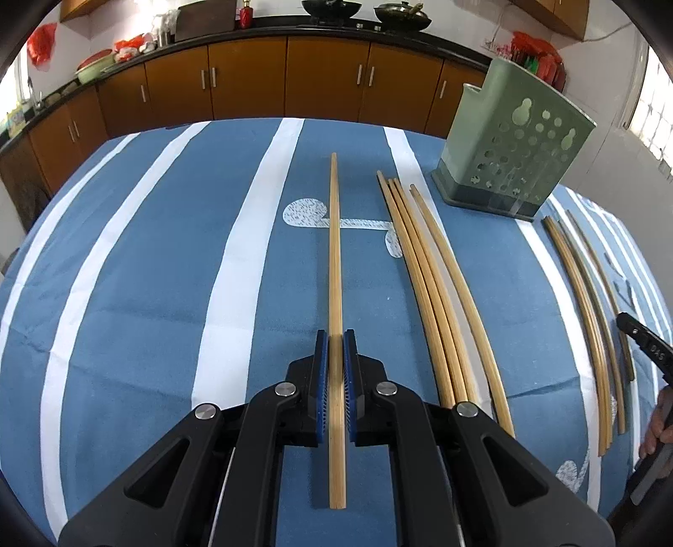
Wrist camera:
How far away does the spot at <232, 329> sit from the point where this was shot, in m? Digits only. 0.128
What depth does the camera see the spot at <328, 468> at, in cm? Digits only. 9.2
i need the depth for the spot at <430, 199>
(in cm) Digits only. 21.8
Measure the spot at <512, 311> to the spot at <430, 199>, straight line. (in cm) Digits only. 12.1
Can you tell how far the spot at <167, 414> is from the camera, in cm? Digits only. 9.4
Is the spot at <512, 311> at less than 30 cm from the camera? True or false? true
